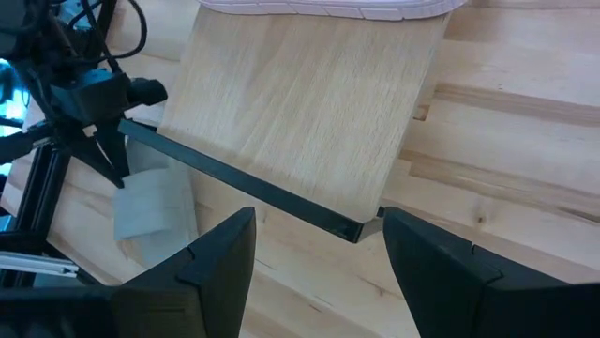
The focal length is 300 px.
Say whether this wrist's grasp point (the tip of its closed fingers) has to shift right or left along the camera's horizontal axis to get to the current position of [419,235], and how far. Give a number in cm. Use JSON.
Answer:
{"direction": "right", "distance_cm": 2.2}

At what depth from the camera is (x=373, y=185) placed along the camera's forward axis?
0.182m

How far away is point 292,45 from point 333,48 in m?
0.032

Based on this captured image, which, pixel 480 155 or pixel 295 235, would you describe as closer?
pixel 480 155

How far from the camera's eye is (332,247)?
13.45 inches

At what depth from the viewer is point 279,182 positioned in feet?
0.687

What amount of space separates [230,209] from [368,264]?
0.618 ft

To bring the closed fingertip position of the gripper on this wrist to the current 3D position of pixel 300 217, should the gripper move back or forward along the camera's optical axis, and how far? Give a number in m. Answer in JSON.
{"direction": "forward", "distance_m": 0.056}

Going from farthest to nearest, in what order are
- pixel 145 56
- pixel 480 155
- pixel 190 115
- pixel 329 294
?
pixel 145 56 > pixel 329 294 > pixel 480 155 > pixel 190 115

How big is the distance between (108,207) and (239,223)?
0.510 m

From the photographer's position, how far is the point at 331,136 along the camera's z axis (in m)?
0.197

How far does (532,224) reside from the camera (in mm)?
270

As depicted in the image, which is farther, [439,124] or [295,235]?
[295,235]

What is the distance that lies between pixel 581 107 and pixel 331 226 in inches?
10.50

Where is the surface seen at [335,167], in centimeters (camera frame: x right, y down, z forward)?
(2.3, -0.1, 19.3)

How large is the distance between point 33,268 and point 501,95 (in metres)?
0.705

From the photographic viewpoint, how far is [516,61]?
0.943 ft

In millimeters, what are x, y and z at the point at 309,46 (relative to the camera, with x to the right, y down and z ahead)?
(7, -84, 210)

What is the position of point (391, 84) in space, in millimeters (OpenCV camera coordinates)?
(56, -51, 185)

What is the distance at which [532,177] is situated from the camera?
27.3 centimetres

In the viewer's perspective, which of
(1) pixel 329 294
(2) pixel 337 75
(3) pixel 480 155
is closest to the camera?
(2) pixel 337 75

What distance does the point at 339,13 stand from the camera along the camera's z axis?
0.652 ft

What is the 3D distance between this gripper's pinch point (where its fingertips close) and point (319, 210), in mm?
52

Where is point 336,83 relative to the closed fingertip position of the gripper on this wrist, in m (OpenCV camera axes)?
(0.014, -0.074, 0.090)

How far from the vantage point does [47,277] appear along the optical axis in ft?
1.746

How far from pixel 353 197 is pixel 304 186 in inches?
1.34

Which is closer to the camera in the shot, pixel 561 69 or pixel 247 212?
pixel 247 212
